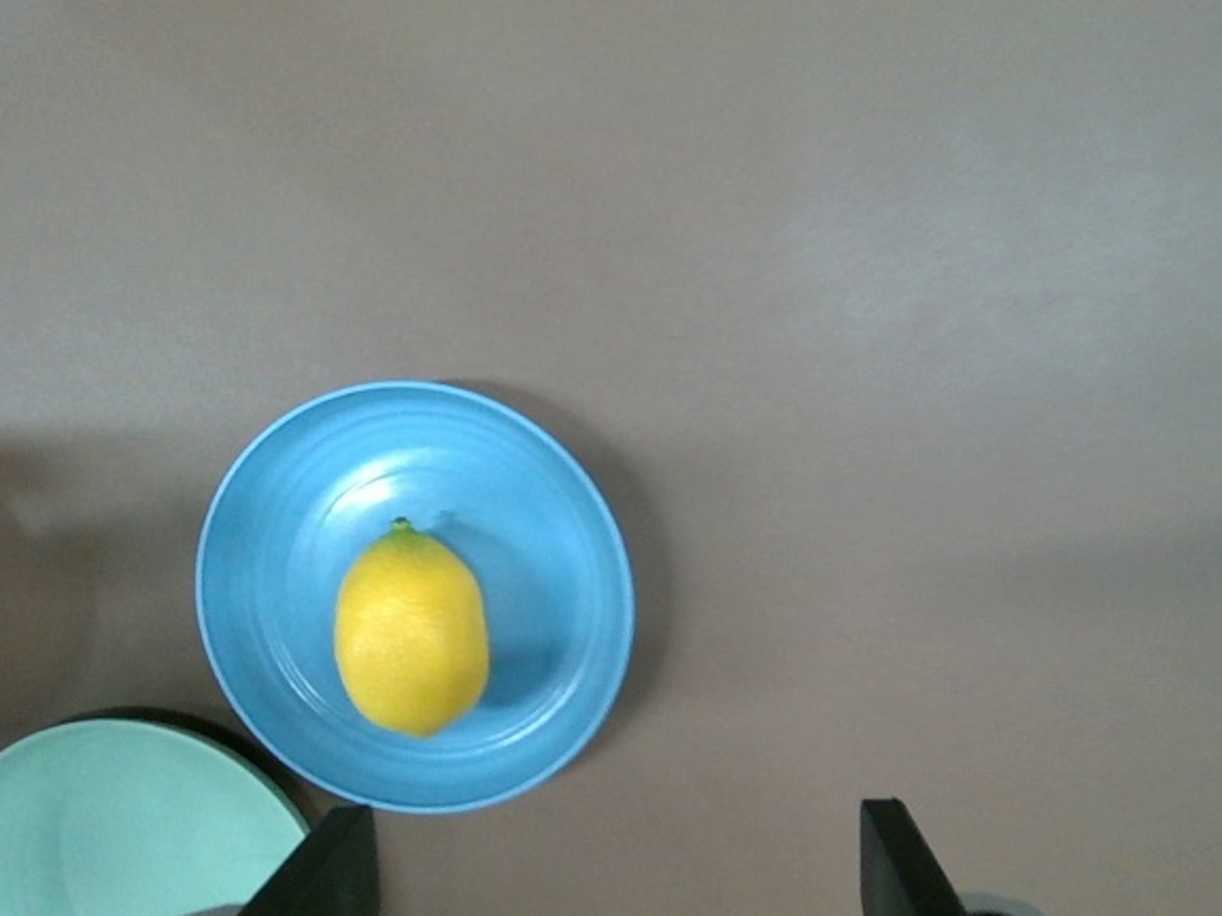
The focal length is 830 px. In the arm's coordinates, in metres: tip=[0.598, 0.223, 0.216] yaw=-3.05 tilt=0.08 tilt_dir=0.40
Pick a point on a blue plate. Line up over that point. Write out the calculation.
Blue plate: at (436, 455)
Going straight down, the gripper lands at: (682, 578)
Error right in the picture ≈ -0.107 m
Error up in the picture ≈ 0.058 m
Picture right, in the arm's axes = (cos(yaw), sin(yaw)) = (cos(-3.05), sin(-3.05)) = (-0.996, -0.091)
Picture up, in the arm's axes = (-sin(yaw), cos(yaw)) = (0.091, -0.996)
Move = error right * picture right + error up * picture up = -0.107 * (-0.996, -0.091) + 0.058 * (0.091, -0.996) = (0.112, -0.048) m
Target = tip + move = (0.598, 0.223) + (0.112, -0.048) = (0.710, 0.175) m
Distance to move = sqrt(0.112^2 + (-0.048)^2) = 0.122 m
Lined up already (within 0.02 m)? 0.122 >= 0.02, so no
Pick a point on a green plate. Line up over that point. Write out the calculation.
Green plate: at (132, 827)
Going straight down, the gripper lands at: (682, 578)
Error right in the picture ≈ -0.270 m
Error up in the picture ≈ -0.124 m
Picture right, in the arm's axes = (cos(yaw), sin(yaw)) = (cos(-3.05), sin(-3.05)) = (-0.996, -0.091)
Picture up, in the arm's axes = (-sin(yaw), cos(yaw)) = (0.091, -0.996)
Move = error right * picture right + error up * picture up = -0.270 * (-0.996, -0.091) + (-0.124) * (0.091, -0.996) = (0.258, 0.148) m
Target = tip + move = (0.598, 0.223) + (0.258, 0.148) = (0.856, 0.371) m
Distance to move = sqrt(0.258^2 + 0.148^2) = 0.297 m
Lined up already (within 0.02 m)? 0.297 >= 0.02, so no
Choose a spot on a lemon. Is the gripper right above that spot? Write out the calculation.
Lemon: at (411, 647)
Going straight down, the gripper lands at: (682, 578)
Error right in the picture ≈ -0.103 m
Error up in the picture ≈ -0.014 m
Picture right, in the arm's axes = (cos(yaw), sin(yaw)) = (cos(-3.05), sin(-3.05)) = (-0.996, -0.091)
Picture up, in the arm's axes = (-sin(yaw), cos(yaw)) = (0.091, -0.996)
Move = error right * picture right + error up * picture up = -0.103 * (-0.996, -0.091) + (-0.014) * (0.091, -0.996) = (0.101, 0.023) m
Target = tip + move = (0.598, 0.223) + (0.101, 0.023) = (0.699, 0.246) m
Distance to move = sqrt(0.101^2 + 0.023^2) = 0.104 m
Lined up (within 0.02 m)? 0.104 >= 0.02, so no
